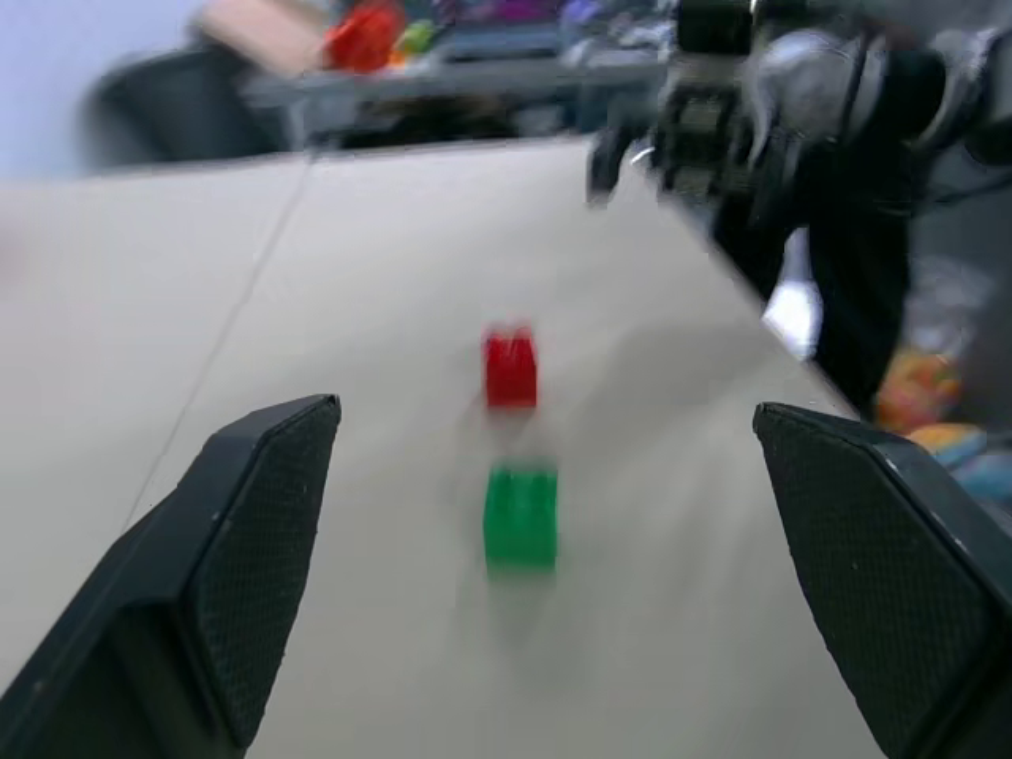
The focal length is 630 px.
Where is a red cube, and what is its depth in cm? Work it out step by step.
Position in the image: (509, 366)
Edge pixels: (508, 328), (511, 409)
Size in pixels = sqrt((511 - 508)^2 + (409 - 328)^2) = 81 px
Physical size: about 4.6 cm
Depth = focal length * physical size / size in pixels = 630 * 4.6 / 81 = 35.8 cm
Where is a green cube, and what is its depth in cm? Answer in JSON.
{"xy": [522, 514], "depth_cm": 26.2}
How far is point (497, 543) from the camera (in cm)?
26.6
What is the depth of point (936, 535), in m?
0.063
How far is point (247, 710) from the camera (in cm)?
6.8
